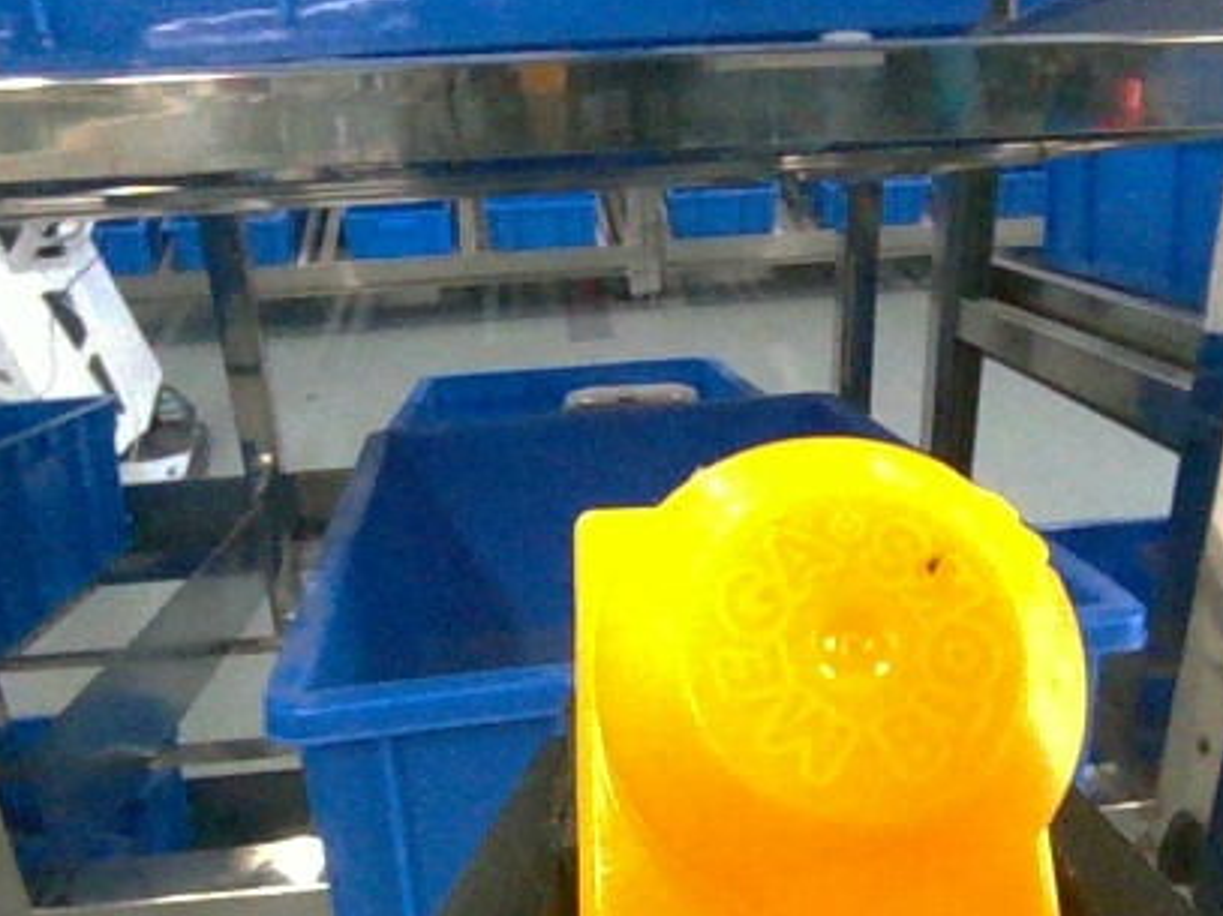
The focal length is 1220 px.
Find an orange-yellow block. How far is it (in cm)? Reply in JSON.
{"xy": [833, 659], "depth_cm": 6.7}
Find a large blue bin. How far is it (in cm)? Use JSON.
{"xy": [392, 704], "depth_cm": 45.4}
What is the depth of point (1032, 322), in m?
1.109
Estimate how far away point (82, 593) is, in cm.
113.9
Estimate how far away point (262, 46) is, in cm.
47.6
